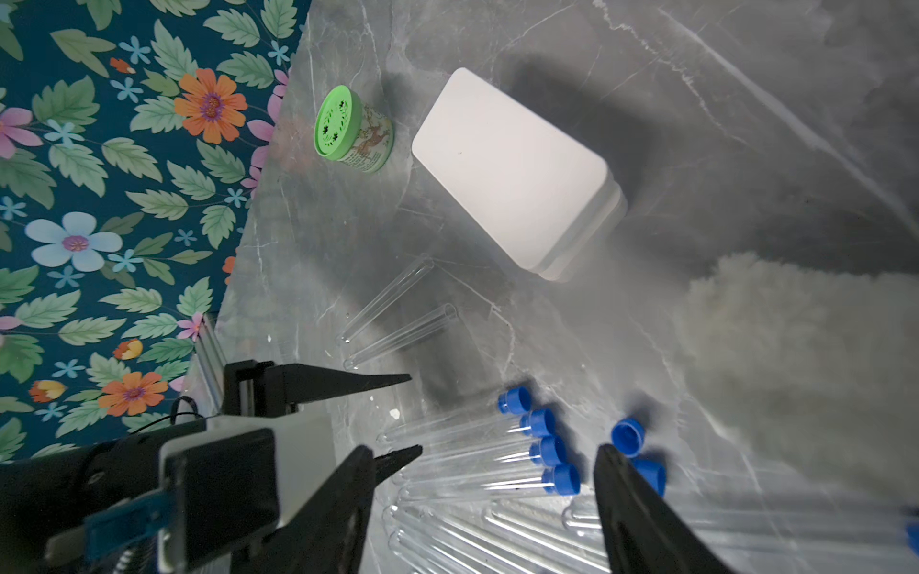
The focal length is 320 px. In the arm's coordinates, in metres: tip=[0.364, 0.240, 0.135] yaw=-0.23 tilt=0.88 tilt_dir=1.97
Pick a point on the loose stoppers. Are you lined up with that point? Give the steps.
Loose stoppers: pixel (628, 436)
Spot straight below the gripper: (596, 409)
Offset right in the image ~ 0.018 m
Offset up in the image ~ -0.010 m
Image right, in the arm's axes = (cos(yaw), sin(yaw)) = (cos(-0.23), sin(-0.23)) = (0.974, -0.228)
Image up, in the arm's axes = (-sin(yaw), cos(yaw)) = (0.228, 0.974)
Move = offset right * image right + offset up * image up = 0.018 * (0.974, -0.228) + (-0.010) * (0.228, 0.974) = (0.015, -0.014) m
Goal = tip + move = (0.364, 0.240) + (0.015, -0.014) = (0.379, 0.226) m
Distance to move = sqrt(0.015**2 + (-0.014)**2) = 0.021 m
Lined up (within 0.02 m)? 0.021 >= 0.02, so no
